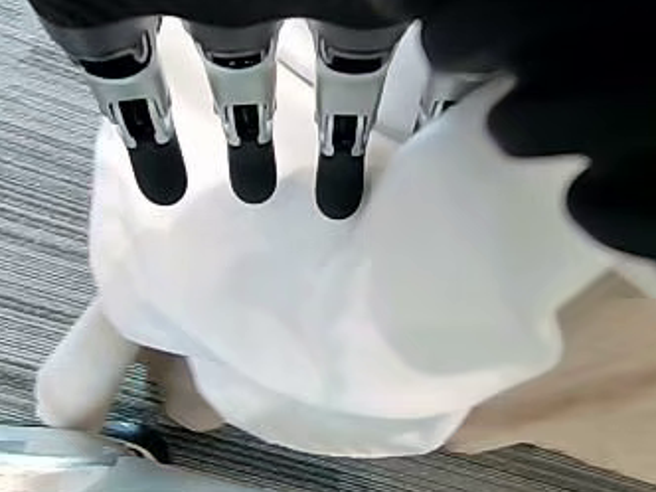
Q: Let me know the depth of the spot at (340, 283).
(1) 19.4 centimeters
(2) 13.0 centimeters
A: (1)
Q: Let me know the depth of the spot at (504, 64).
(1) 15.0 centimeters
(2) 7.0 centimeters
A: (2)
Q: Let me know the depth of the spot at (639, 228).
(1) 4.6 centimeters
(2) 2.9 centimeters
(3) 7.3 centimeters
A: (3)
Q: Let me know the depth of the spot at (42, 247).
(1) 58.2 centimeters
(2) 27.7 centimeters
A: (1)
